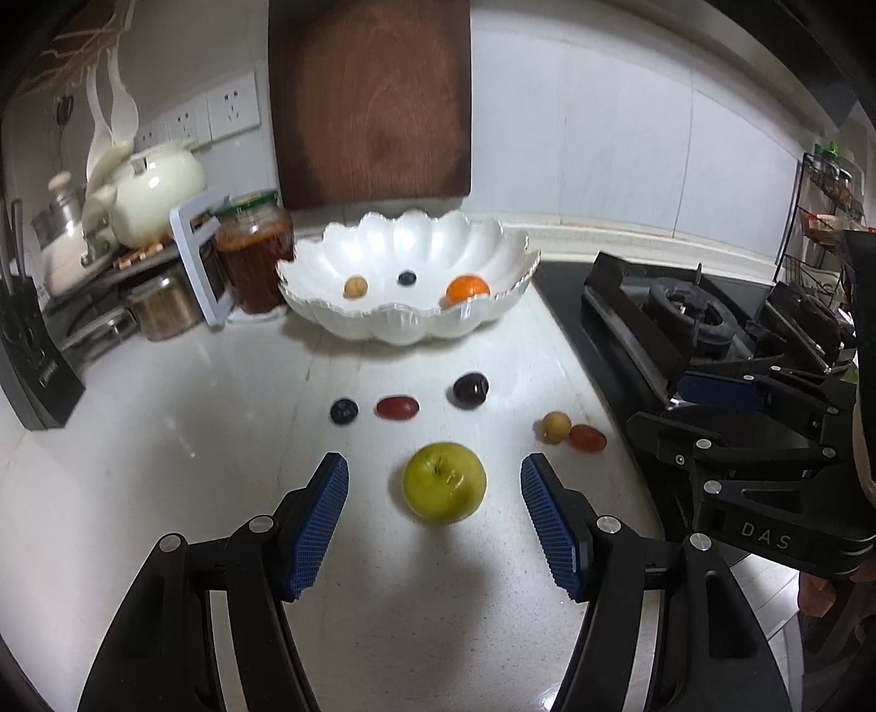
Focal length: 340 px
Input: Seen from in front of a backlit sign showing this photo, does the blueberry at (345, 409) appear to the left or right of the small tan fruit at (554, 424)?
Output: left
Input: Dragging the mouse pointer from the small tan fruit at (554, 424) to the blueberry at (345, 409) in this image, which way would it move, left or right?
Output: left
